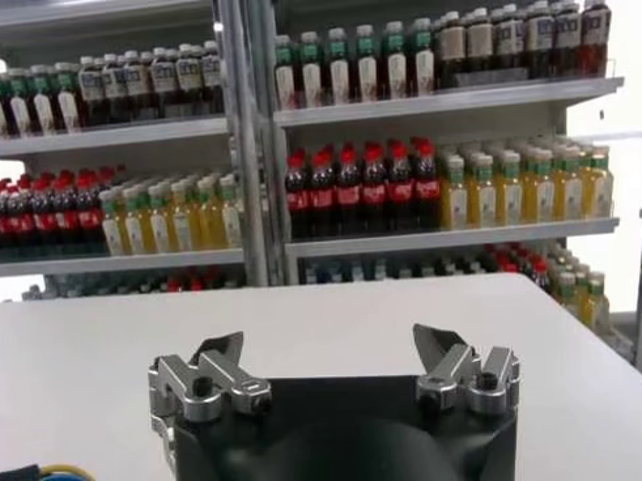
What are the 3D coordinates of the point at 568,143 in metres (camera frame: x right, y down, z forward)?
(0.697, -0.275, 1.203)

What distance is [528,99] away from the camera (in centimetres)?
107.5

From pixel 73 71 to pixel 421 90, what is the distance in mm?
974

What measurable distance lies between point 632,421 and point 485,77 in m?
0.989

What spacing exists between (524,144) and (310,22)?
753 millimetres

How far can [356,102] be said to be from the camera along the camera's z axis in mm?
1160

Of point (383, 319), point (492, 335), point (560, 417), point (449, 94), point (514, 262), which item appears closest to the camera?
point (560, 417)

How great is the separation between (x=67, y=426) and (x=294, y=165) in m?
0.892

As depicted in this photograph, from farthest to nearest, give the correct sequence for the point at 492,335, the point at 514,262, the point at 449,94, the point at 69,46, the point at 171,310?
the point at 69,46 > the point at 514,262 > the point at 449,94 > the point at 171,310 > the point at 492,335

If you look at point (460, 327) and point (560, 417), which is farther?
point (460, 327)

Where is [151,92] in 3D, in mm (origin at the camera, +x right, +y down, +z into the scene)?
(-478, -417, 1198)

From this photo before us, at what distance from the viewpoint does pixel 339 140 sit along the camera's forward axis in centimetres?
144.0

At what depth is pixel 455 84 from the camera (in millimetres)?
1129

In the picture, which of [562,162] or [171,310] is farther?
[562,162]

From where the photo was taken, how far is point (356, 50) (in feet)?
3.712

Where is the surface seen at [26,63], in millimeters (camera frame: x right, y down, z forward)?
(-1039, -625, 1496)

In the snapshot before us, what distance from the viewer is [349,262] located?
1.386 m

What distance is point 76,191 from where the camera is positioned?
126.2cm

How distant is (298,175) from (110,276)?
0.800 metres

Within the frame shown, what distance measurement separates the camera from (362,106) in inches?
43.68

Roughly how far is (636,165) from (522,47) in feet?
2.270

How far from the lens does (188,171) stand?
150.6 cm

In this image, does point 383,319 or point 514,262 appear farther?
point 514,262
